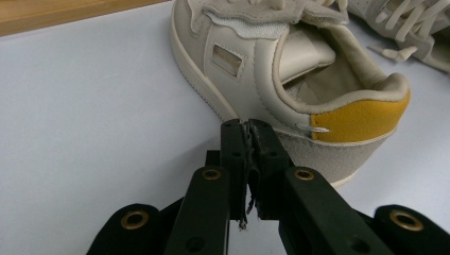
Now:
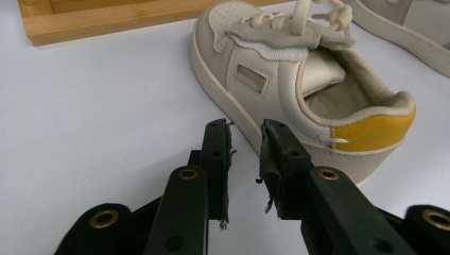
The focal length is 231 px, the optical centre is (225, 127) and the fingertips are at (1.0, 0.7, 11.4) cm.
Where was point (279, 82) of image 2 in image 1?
[255, 63]
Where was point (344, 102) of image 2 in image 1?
[333, 87]
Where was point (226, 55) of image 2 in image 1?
[202, 36]
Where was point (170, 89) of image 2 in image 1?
[148, 78]
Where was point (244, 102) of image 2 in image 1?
[222, 87]
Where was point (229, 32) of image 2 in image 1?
[206, 9]
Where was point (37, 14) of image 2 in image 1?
out of view
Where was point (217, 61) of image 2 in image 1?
[193, 42]
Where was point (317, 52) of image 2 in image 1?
[304, 31]
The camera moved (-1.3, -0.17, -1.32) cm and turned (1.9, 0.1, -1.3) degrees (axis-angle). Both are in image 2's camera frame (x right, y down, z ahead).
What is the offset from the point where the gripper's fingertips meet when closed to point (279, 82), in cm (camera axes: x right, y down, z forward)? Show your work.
Same point in image 1: (255, 63)
Lens distortion: small
Without the rotation = (255, 63) rotated by (-1.9, -0.1, 1.3) degrees = (256, 72)
Parallax in x = 256 − 279 = -23 px
Pixels from centre = 256 − 225 = 31 px
Depth = (focal length × move right − pixels from centre × move ahead) ÷ parallax = (231 × (-1.3) − 31 × (-1.32)) ÷ (-23) = (-300.3 − (-40.92)) ÷ (-23) = -259.38 ÷ (-23) = 11.3 cm
Right of the camera = (x − centre x) × depth ÷ focal length = (279 − 225) × 11.3 ÷ 231 = 2.6 cm
Down from the camera = (y − centre y) × depth ÷ focal length = (82 − 127) × 11.3 ÷ 231 = -2.2 cm
From the fingertips = (right, down, depth) − fingertips = (2.6, -2.2, 11.3) − (1.0, 0.7, 11.4) = (1.6, -2.9, -0.1) cm
Between the fingers? no
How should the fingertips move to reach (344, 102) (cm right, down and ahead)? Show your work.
Same point in image 1: (333, 87)
Lens distortion: small
Without the rotation = (333, 87) rotated by (-1.9, -0.1, 1.3) degrees = (333, 97)
Parallax in x = 333 − 344 = -11 px
Pixels from centre = 333 − 225 = 108 px
Depth = (focal length × move right − pixels from centre × move ahead) ÷ parallax = (231 × (-1.3) − 108 × (-1.32)) ÷ (-11) = (-300.3 − (-142.56)) ÷ (-11) = -157.74 ÷ (-11) = 14.3 cm
Right of the camera = (x − centre x) × depth ÷ focal length = (344 − 225) × 14.3 ÷ 231 = 7.4 cm
Down from the camera = (y − centre y) × depth ÷ focal length = (102 − 127) × 14.3 ÷ 231 = -1.5 cm
From the fingertips = (right, down, depth) − fingertips = (7.4, -1.5, 14.3) − (1.0, 0.7, 11.4) = (6.4, -2.2, 2.9) cm
Between the fingers? no
